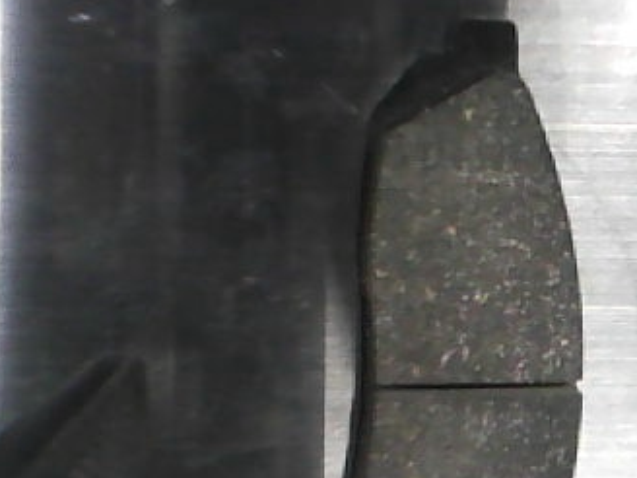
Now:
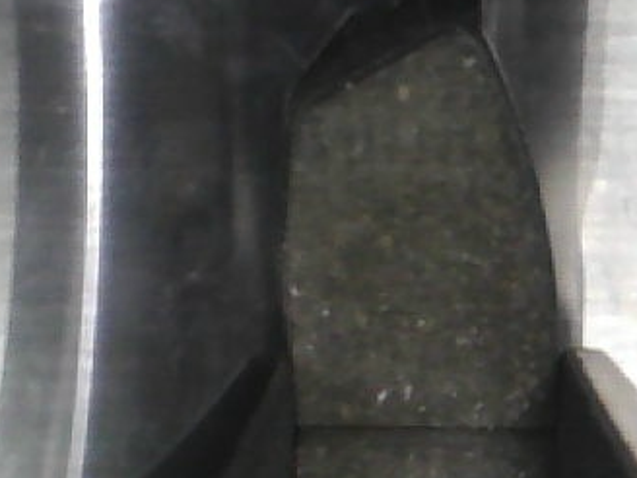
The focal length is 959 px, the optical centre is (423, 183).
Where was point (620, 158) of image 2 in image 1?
[590, 178]
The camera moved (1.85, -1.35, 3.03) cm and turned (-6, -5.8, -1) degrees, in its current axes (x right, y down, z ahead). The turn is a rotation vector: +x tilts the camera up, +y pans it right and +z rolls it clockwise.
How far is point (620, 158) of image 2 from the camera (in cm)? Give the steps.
Same point in image 1: (590, 178)
Lens distortion: small
Without the rotation = (590, 178) rotated by (6, 5.8, 1) degrees = (695, 80)
Shift in y = 80 - 158 = -78 px
Pixels from centre = 80 - 183 = -103 px
Depth = (focal length × move down - pixels from centre × move ahead) / shift = (959 × (-1.35) - (-103) × 3.03) / (-78) = (-1294.65 - (-312.09)) / (-78) = -982.56 / (-78) = 12.6 cm
